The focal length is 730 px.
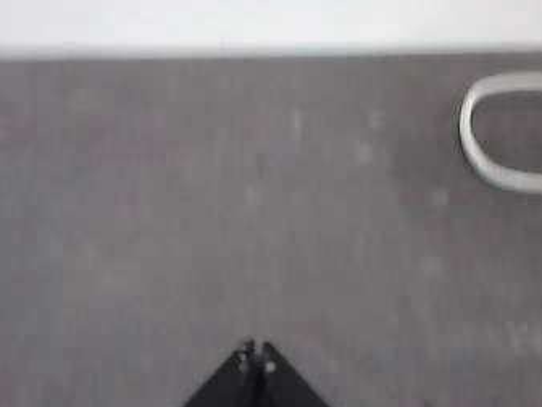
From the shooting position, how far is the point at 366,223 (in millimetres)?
443

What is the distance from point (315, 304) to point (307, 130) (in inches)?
8.97

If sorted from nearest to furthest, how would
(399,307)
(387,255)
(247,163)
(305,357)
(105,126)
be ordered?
(305,357)
(399,307)
(387,255)
(247,163)
(105,126)

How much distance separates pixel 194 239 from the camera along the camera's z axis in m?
0.426

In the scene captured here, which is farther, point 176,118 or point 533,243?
point 176,118

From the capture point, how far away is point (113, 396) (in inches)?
12.32

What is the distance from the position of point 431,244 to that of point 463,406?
0.130m

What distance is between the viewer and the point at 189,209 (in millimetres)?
460

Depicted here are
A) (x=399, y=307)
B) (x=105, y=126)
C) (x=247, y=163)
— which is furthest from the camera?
(x=105, y=126)

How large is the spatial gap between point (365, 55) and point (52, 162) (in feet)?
1.162

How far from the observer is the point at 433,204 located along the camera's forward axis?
0.464 m

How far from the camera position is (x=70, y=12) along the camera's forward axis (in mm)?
740

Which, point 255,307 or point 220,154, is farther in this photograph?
point 220,154

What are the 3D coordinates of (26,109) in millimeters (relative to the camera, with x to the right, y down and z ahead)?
(-206, -80, 616)

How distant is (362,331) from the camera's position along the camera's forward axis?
35.1 centimetres

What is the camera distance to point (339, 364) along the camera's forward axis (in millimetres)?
331

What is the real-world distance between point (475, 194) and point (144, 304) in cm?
22.8

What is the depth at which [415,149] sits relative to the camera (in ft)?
1.770

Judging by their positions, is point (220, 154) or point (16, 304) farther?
point (220, 154)

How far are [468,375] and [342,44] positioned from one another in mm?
505

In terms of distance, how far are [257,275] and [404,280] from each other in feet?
0.257

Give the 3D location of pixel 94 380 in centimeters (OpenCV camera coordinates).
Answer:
(-7.8, 7.9, 32.2)

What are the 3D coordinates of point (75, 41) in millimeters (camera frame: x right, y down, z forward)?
(-201, -167, 753)
